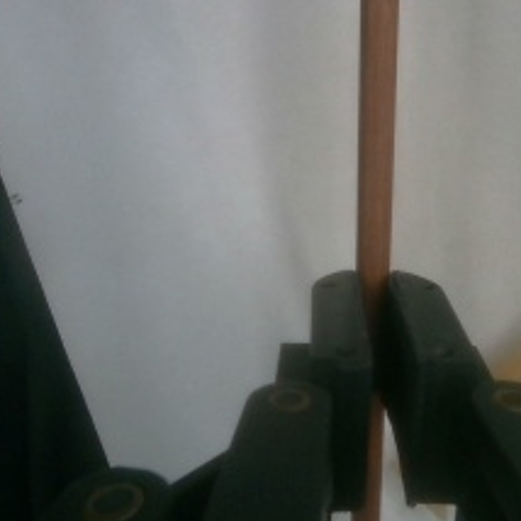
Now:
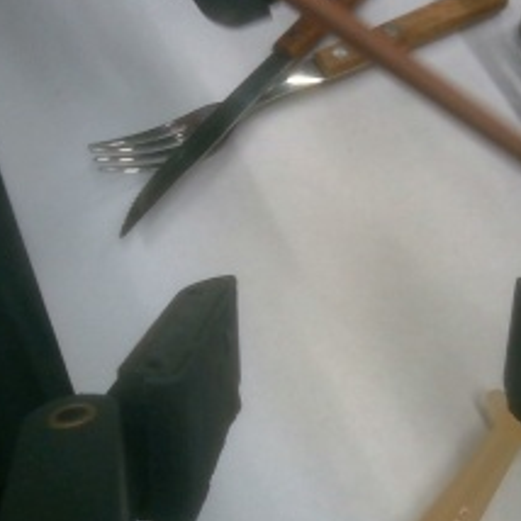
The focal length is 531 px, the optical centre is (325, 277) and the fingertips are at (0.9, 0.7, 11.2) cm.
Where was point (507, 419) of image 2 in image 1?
out of view
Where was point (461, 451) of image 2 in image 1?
[517, 331]
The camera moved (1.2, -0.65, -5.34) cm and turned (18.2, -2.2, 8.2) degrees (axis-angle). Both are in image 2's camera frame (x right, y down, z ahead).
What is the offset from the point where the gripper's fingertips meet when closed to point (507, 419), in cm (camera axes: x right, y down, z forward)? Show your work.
Match in image 1: out of view, so can't triangulate
Depth ≈ 19.3 cm
Right of the camera = (x - centre x) * depth / focal length = (507 - 325) * 19.3 / 531 = 6.6 cm
Down from the camera = (y - centre y) * depth / focal length = (419 - 277) * 19.3 / 531 = 5.2 cm
Offset = (right, down, depth) - fingertips = (6.6, 5.2, 19.3) - (0.9, 0.7, 11.2) = (5.7, 4.5, 8.1) cm
Between the fingers? no
